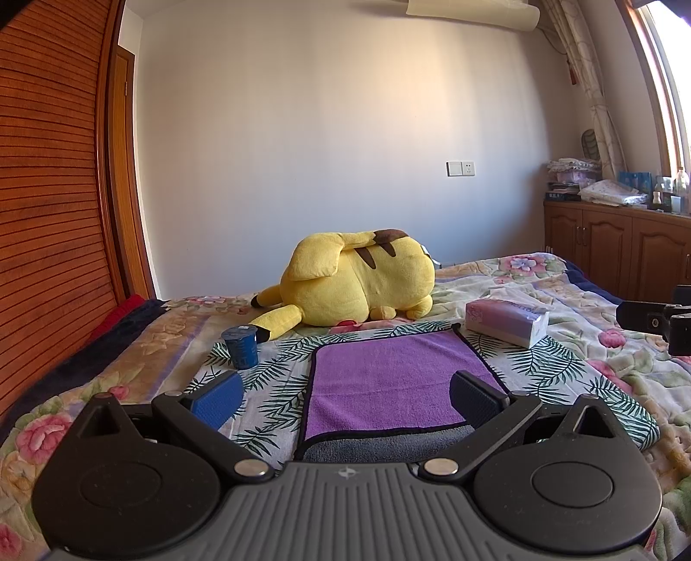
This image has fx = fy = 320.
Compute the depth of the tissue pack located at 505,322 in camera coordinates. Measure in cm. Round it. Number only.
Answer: 53
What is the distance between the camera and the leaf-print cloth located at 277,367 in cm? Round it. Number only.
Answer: 55
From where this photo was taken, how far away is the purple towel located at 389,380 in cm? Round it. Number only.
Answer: 47
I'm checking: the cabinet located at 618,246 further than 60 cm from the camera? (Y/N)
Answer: Y
